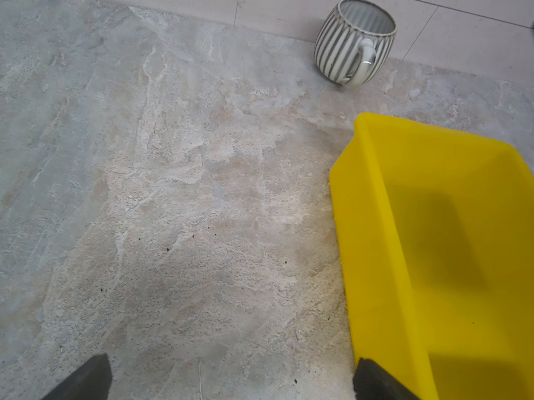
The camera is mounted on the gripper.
Q: What's the hand-relative offset to the striped grey cup?
A: Right: 142 mm; up: 122 mm; forward: 307 mm.
Q: gripper to the yellow bin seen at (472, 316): go left or go right?
A: Right.
Q: How much more forward travel do the fingers need to be level with the yellow bin?
A: 113 mm.
